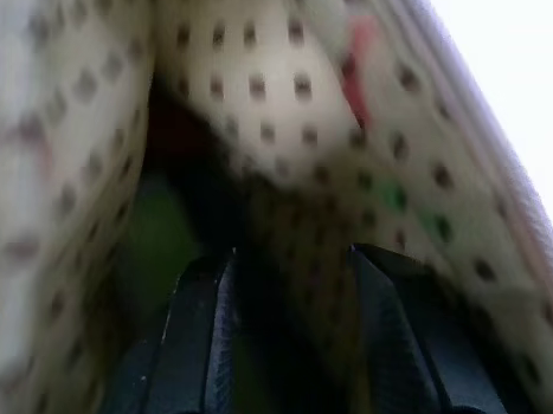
Operator: the spot at x=436, y=298 further than 13 cm from cam
Answer yes or no.
Robot: no
Operator: In the actual world, the spot at x=436, y=298 is how far from the spot at x=231, y=31 in centimetres?
Robot: approx. 7.2 cm
Operator: Depth of the spot at x=509, y=284 from the viewer in centimetres?
Robot: approx. 6.3 cm
Operator: the spot at x=161, y=385 further from lens than the spot at x=226, y=104
Answer yes or no.
Robot: no
